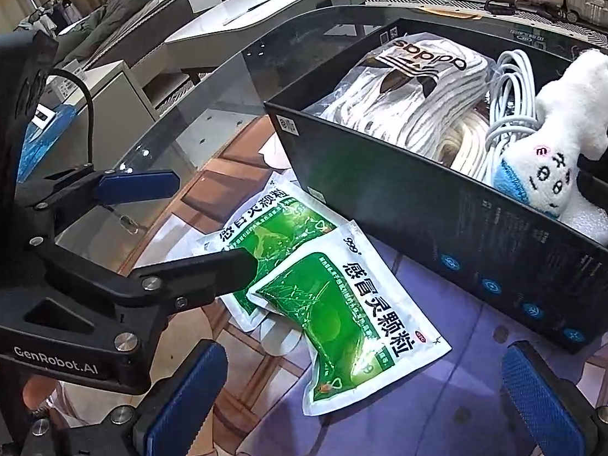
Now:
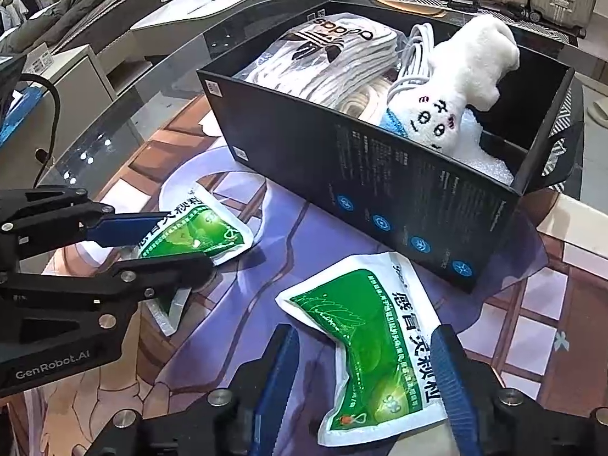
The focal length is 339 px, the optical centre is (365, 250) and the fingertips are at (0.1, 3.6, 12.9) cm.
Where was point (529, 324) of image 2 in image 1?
out of view
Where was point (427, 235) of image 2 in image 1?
[542, 303]
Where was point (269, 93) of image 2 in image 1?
[361, 138]
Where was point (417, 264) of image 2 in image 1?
[524, 326]
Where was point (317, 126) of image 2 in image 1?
[423, 180]
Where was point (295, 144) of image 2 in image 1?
[390, 194]
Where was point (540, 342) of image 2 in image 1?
out of view
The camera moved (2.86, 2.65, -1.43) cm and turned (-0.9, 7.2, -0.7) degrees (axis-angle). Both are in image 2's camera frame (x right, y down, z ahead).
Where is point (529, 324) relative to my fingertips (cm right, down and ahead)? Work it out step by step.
Same point in image 1: out of view, so can't triangulate
Depth ≈ 14.7 cm
Right of the camera ≈ 7.9 cm
Down from the camera ≈ 3.6 cm
From the fingertips = (right, down, depth) - fingertips = (7.9, 3.6, 14.7) - (0.1, 3.6, 12.9) = (7.8, 0.0, 1.8) cm
Would closing now pinch that exact spot? no
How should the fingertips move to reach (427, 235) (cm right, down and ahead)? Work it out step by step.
Same point in image 1: (542, 303)
Lens distortion: too large to triangulate
Depth ≈ 14.3 cm
Right of the camera = (x - centre x) × depth / focal length = (427 - 365) × 14.3 / 339 = 2.6 cm
Down from the camera = (y - centre y) × depth / focal length = (235 - 250) × 14.3 / 339 = -0.6 cm
From the fingertips = (right, down, depth) - fingertips = (2.6, -0.6, 14.3) - (0.1, 3.6, 12.9) = (2.5, -4.2, 1.4) cm
Would closing now pinch that exact spot? no
